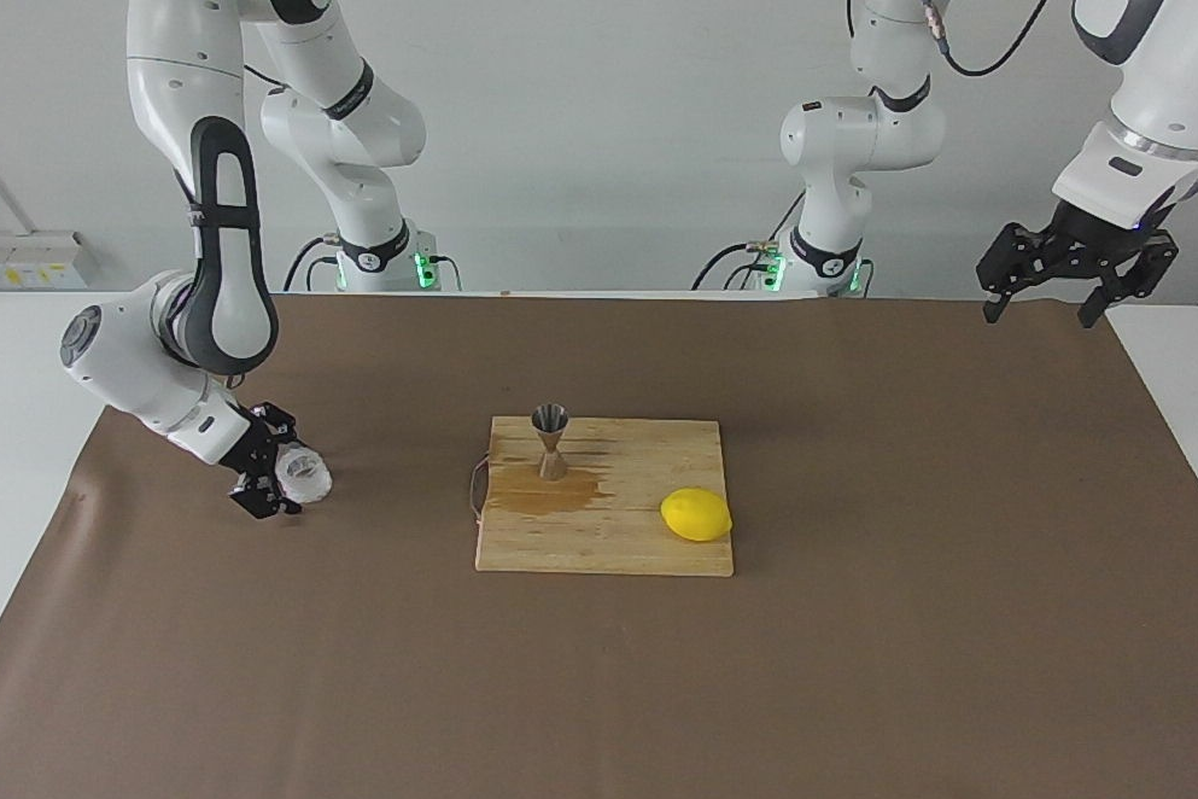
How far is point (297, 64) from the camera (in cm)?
98.1
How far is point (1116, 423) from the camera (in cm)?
110.5
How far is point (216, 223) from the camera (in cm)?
74.5
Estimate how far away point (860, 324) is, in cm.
121.0
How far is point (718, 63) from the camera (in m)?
1.562
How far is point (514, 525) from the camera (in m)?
0.972
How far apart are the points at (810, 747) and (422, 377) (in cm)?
73.8
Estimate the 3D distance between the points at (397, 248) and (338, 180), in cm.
15.6
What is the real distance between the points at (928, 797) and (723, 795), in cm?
22.1
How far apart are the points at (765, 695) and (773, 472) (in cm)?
31.7
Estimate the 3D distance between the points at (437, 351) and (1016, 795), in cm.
95.3
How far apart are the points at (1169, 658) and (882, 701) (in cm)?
37.0
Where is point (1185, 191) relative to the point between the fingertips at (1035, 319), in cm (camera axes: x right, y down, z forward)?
0.2, -6.7, -18.0
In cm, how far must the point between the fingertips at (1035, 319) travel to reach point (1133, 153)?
21.0
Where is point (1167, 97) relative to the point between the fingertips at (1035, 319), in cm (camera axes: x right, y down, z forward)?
-3.6, -12.2, -21.0
